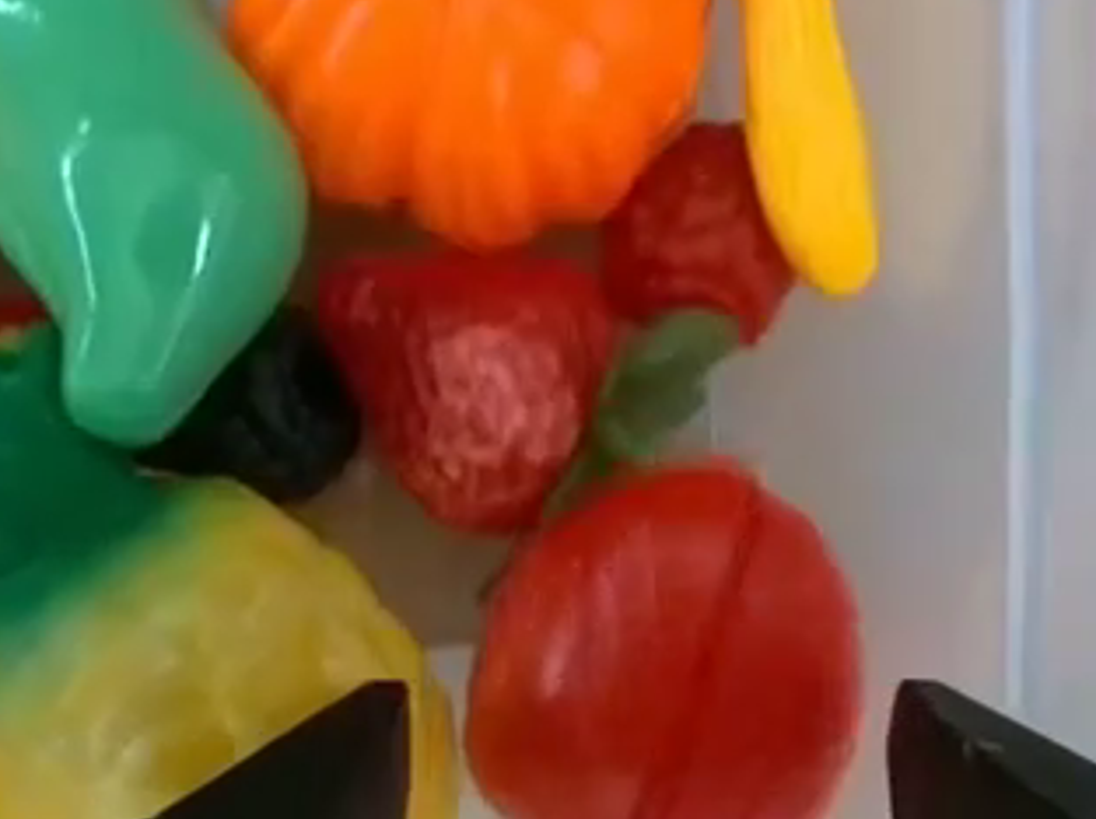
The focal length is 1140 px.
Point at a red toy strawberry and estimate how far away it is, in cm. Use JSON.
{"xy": [688, 246], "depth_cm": 12.3}
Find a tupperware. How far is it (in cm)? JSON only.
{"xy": [975, 414], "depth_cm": 15.4}
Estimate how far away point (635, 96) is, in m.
0.115
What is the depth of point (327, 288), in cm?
12.3
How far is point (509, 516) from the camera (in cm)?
12.3
